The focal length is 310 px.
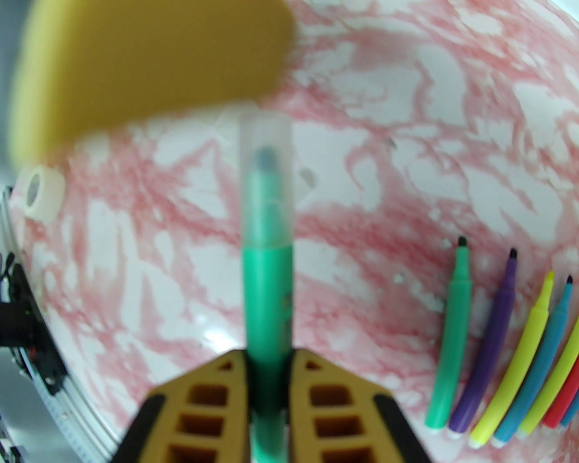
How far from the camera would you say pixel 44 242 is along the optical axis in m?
0.299

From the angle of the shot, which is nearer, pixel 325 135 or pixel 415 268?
pixel 415 268

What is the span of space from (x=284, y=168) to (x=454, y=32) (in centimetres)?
23.7

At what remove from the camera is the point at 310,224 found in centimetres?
19.1

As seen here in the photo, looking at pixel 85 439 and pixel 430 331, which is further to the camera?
pixel 85 439

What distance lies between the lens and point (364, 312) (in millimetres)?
167

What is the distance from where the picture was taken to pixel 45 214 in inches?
11.15

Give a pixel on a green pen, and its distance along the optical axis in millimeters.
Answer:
(266,289), 79 millimeters

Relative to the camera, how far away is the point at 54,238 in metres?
0.291

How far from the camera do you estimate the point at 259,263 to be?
79mm

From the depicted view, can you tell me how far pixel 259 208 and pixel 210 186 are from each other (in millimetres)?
152

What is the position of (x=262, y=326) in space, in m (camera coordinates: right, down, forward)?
(-0.002, 0.030, 0.079)

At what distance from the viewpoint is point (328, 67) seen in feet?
0.699

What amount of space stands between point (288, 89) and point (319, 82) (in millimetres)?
24

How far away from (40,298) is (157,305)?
219 millimetres

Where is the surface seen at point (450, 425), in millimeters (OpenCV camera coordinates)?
(110, 127, 122)

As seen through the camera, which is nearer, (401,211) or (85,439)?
(401,211)

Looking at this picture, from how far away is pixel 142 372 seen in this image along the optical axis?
0.210m
